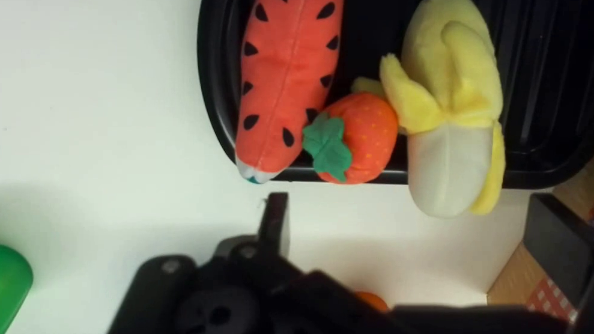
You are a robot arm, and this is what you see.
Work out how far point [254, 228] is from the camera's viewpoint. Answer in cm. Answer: 33.8 cm.
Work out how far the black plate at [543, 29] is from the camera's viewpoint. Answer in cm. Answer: 26.8 cm.
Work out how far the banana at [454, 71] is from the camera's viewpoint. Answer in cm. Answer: 21.7 cm.
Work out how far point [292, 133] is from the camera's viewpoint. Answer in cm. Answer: 24.6 cm.
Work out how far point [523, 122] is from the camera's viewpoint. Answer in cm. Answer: 29.2 cm.
